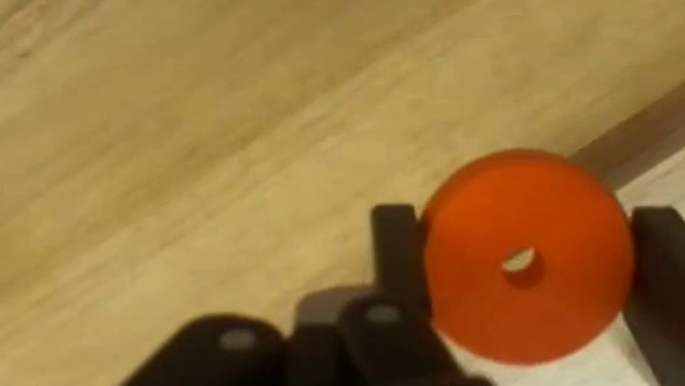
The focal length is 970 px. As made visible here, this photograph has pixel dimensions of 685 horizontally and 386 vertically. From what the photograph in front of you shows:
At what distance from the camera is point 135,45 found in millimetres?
218

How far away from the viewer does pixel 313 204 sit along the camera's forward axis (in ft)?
0.764

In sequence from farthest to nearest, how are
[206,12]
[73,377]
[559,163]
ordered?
1. [73,377]
2. [206,12]
3. [559,163]

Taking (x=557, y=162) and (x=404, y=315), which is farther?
(x=557, y=162)

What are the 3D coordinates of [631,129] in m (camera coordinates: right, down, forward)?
(0.070, -0.016, 0.235)

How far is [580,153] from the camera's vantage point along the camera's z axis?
23.6 centimetres

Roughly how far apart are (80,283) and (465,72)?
0.342 ft

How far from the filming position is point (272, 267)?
236 mm

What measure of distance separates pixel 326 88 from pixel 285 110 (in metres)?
0.011

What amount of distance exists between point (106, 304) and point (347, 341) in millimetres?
128

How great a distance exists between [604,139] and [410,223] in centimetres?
9.7

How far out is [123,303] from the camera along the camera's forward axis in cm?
23.5

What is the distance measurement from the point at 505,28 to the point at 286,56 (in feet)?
0.169

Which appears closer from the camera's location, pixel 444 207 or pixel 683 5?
pixel 444 207

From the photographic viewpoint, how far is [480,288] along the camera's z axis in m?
0.160

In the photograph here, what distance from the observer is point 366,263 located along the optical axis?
0.238 m

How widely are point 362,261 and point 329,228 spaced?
1.2 cm

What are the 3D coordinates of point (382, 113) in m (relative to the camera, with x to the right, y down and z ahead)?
(0.009, -0.019, 0.228)

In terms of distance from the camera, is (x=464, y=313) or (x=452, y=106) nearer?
(x=464, y=313)

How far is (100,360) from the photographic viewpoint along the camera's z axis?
0.238 metres

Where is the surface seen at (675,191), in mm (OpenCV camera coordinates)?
(78, 0, 229)

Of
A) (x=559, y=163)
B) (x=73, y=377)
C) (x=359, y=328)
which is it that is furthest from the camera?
(x=73, y=377)

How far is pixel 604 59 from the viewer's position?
0.230 m
